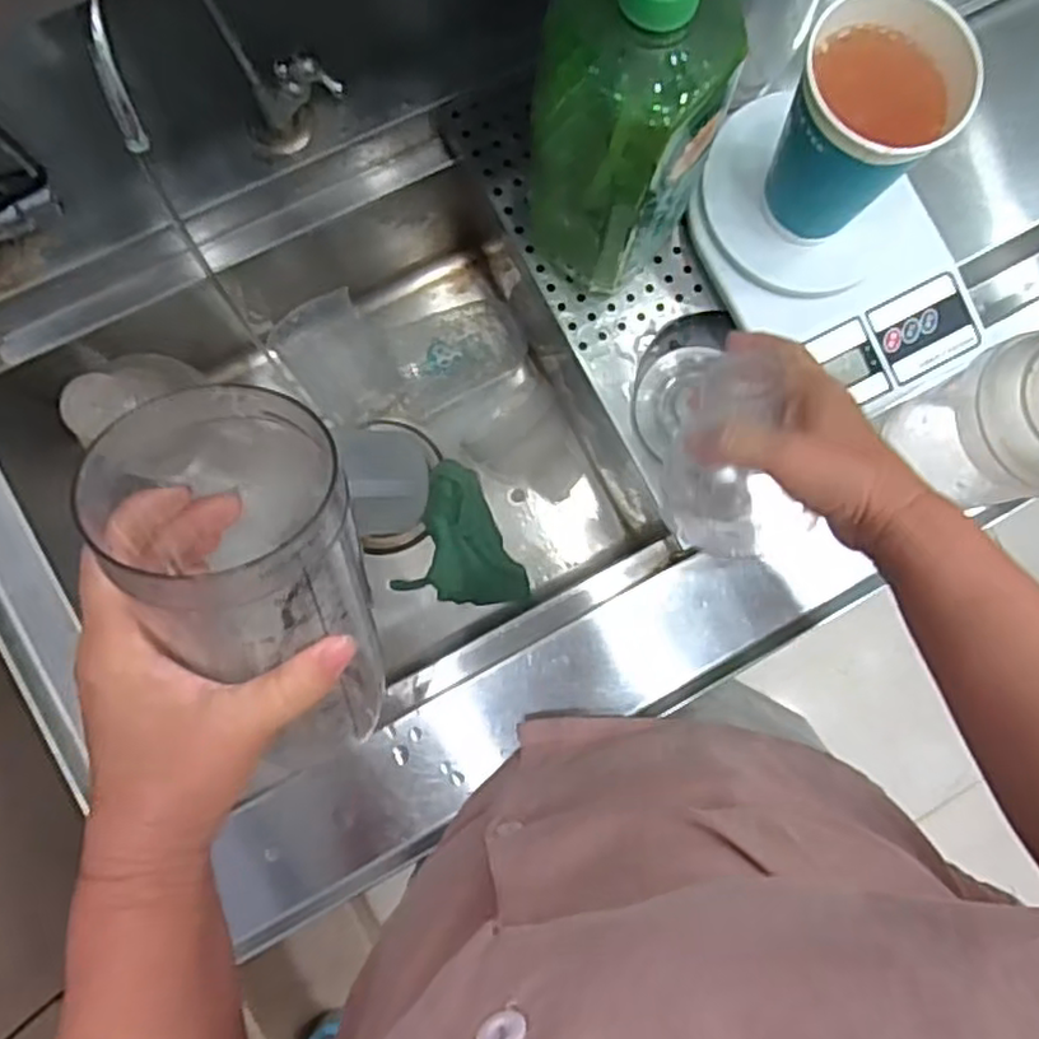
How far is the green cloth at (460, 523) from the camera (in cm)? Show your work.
Opposite edges: (456, 460), (456, 604)
Real span ≈ 12.1 cm
Apparent span = 604 - 460 = 144 px
Focal length ≈ 830 px
Depth = focal length * real span / apparent span = 830 * 12.1 / 144 = 69.7 cm
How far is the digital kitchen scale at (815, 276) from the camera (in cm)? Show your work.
Opposite edges: (711, 148), (979, 345)
Real span ≈ 22.2 cm
Apparent span = sqrt((979 - 711)^2 + (345 - 148)^2) = 333 px
Depth = focal length * real span / apparent span = 830 * 22.2 / 333 = 55.3 cm
